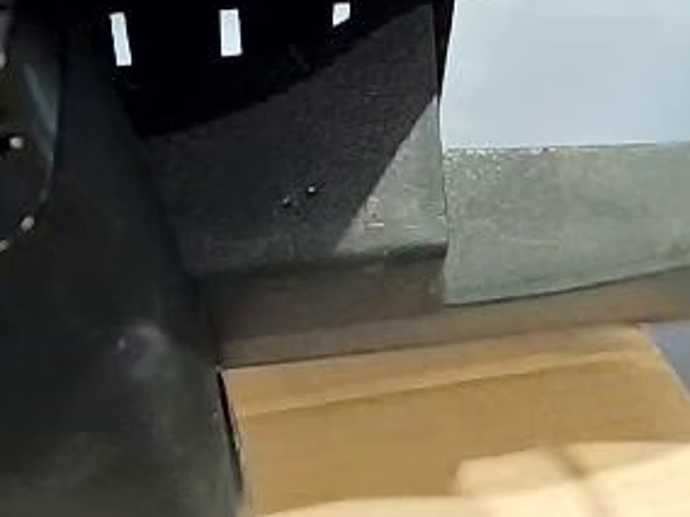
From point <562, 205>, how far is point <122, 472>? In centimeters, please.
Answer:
about 5.8cm
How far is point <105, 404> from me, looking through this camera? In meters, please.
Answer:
about 0.062m
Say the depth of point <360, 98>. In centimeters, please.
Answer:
about 7.3cm
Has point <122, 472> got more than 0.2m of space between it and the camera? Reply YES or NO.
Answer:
NO
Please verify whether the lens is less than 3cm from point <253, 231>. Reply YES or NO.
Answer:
NO
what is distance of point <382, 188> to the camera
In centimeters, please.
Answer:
about 7.3cm
